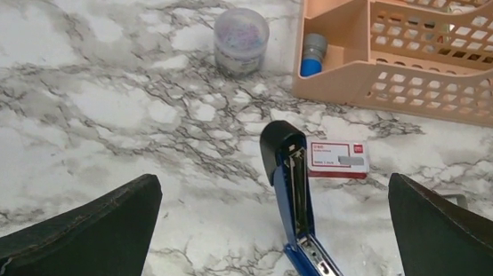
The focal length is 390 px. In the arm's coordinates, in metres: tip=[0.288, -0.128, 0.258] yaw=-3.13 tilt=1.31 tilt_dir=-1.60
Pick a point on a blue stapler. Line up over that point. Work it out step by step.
Blue stapler: at (281, 138)
Where the gripper would land: (233, 260)
Gap right in the picture ≈ 0.020 m
Gap up in the picture ≈ 0.063 m
Picture right, in the arm's axes = (cos(yaw), sin(yaw)) = (cos(-3.13), sin(-3.13)) = (-1.000, -0.012)
Picture up, in the arm's axes = (-sin(yaw), cos(yaw)) = (0.012, -1.000)
Move = gap right × picture right + gap up × picture up = 0.020 × (-1.000, -0.012) + 0.063 × (0.012, -1.000) = (-0.019, -0.063) m
Target = tip + move = (0.288, -0.128) + (-0.019, -0.063) = (0.269, -0.191) m
Length of the move = √((-0.019)² + (-0.063)²) = 0.066 m
Lined up before moving (within 0.02 m)? 0.066 ≥ 0.02, so no
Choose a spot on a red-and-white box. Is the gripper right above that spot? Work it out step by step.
Red-and-white box: at (339, 158)
Where the gripper would land: (233, 260)
Gap right in the picture ≈ 0.104 m
Gap up in the picture ≈ 0.104 m
Picture right, in the arm's axes = (cos(yaw), sin(yaw)) = (cos(-3.13), sin(-3.13)) = (-1.000, -0.012)
Picture up, in the arm's axes = (-sin(yaw), cos(yaw)) = (0.012, -1.000)
Move = gap right × picture right + gap up × picture up = 0.104 × (-1.000, -0.012) + 0.104 × (0.012, -1.000) = (-0.103, -0.105) m
Target = tip + move = (0.288, -0.128) + (-0.103, -0.105) = (0.185, -0.233) m
Length of the move = √((-0.103)² + (-0.105)²) = 0.147 m
Lined up (within 0.02 m)? 0.147 ≥ 0.02, so no
